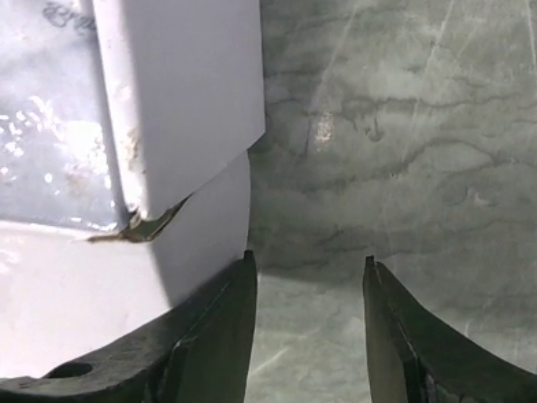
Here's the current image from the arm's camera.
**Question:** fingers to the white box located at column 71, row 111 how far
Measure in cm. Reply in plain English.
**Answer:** The gap from the gripper tips to the white box located at column 71, row 111 is around 7.7 centimeters.

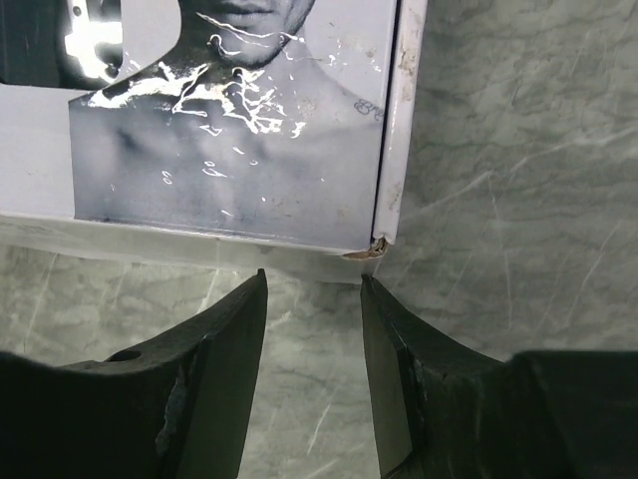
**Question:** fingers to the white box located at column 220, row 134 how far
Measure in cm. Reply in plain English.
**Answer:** The gap from the gripper tips to the white box located at column 220, row 134 is around 6.9 centimeters.

